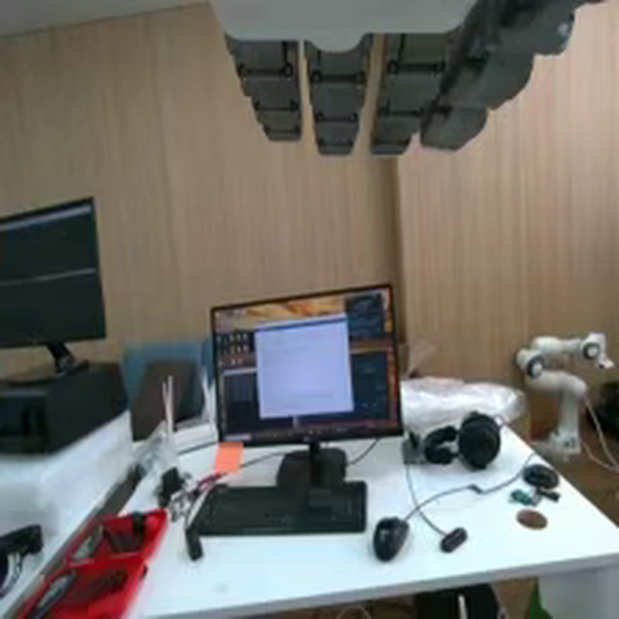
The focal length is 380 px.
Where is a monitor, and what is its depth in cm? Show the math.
Position in the image: (316, 368)
Endpoints: (218, 374), (397, 361)
Size in pixels = sqrt((397 - 218)**2 + (374 - 361)**2) = 179 px
Real size ~ 51.8 cm
Distance from the camera = focal length * real size / size in pixels = 380 * 51.8 / 179 = 110.0 cm
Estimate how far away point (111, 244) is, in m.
2.603
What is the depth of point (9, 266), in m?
1.200
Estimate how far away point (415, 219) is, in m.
2.380
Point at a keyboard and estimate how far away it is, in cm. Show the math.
Position in the image: (269, 509)
Endpoints: (199, 510), (365, 507)
Size in pixels = sqrt((365 - 199)**2 + (510 - 507)**2) = 166 px
Real size ~ 42.9 cm
Distance from the camera = focal length * real size / size in pixels = 380 * 42.9 / 166 = 98.2 cm
